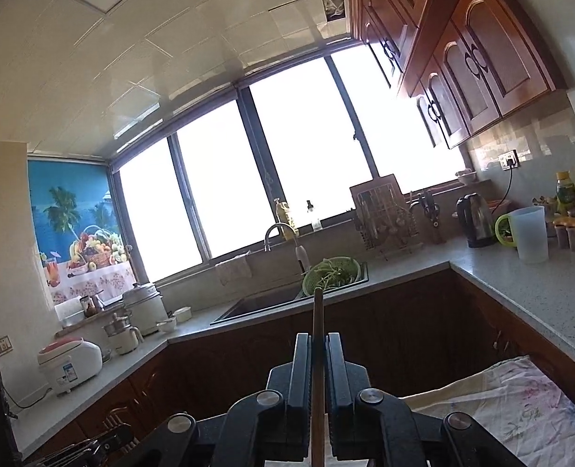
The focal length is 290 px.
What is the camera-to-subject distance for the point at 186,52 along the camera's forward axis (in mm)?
1381

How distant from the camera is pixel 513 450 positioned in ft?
0.666

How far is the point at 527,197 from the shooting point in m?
1.025

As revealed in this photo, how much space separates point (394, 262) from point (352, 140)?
908 mm

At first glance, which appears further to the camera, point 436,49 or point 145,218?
point 145,218

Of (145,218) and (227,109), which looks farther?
(145,218)

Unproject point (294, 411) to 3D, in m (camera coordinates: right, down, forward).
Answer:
(0.001, 0.051, 0.072)

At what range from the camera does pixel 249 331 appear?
1251 mm

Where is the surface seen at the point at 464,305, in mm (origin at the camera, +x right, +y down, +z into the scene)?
(668, 259, 913)

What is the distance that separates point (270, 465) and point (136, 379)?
1016mm

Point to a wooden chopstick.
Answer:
(318,367)

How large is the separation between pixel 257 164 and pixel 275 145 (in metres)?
0.178

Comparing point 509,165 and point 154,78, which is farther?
point 154,78

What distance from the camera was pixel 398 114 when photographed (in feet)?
5.660

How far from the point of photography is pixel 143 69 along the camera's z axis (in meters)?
1.341

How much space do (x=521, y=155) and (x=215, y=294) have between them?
1.993 metres

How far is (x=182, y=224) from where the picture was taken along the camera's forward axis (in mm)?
2151

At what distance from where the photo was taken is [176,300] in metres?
2.010
